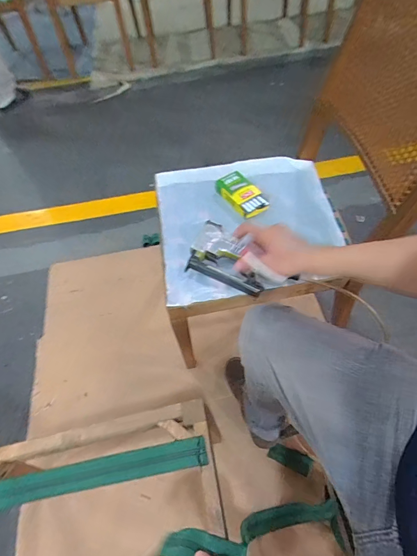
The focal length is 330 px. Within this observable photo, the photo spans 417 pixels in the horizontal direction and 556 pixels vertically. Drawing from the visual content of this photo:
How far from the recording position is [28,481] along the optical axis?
0.561m

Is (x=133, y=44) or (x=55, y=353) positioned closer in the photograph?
(x=55, y=353)

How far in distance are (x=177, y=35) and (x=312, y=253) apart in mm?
2574

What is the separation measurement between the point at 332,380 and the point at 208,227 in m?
0.447

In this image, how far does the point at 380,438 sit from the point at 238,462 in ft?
1.981

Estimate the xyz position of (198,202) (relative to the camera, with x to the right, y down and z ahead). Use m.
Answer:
(-0.027, -0.202, 0.866)

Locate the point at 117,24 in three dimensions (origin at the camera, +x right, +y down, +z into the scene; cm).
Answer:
(-58.8, -164.1, 210.0)

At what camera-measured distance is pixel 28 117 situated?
1774mm

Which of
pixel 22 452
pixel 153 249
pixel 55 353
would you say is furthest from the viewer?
pixel 153 249

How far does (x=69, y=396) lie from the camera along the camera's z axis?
1039 millimetres

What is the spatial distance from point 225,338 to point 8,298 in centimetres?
84.8

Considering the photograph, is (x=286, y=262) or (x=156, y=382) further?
(x=156, y=382)

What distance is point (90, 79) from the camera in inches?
82.09

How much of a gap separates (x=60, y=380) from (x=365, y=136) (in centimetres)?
111.4

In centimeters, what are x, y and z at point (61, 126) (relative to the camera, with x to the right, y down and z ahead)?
(-79.7, -82.2, 176.7)

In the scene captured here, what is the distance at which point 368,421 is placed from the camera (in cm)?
44.7

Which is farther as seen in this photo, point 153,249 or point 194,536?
point 153,249

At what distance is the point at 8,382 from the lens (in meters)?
1.095

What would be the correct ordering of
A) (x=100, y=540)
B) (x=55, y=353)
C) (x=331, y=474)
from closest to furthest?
(x=331, y=474) → (x=100, y=540) → (x=55, y=353)

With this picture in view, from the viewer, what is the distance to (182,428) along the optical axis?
58.4cm

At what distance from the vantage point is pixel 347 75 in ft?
2.233

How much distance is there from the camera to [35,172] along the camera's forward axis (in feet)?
5.646

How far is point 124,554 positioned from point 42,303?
0.842m
